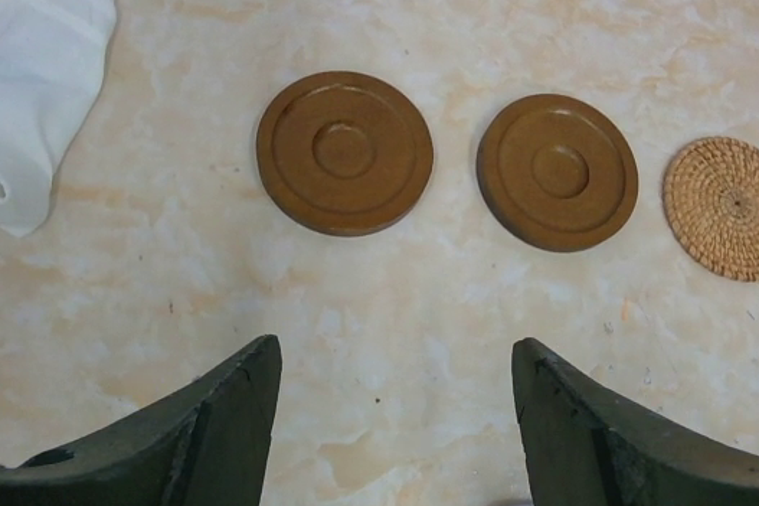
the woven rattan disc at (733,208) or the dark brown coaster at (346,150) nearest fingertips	The dark brown coaster
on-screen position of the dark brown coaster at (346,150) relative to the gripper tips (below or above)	Above
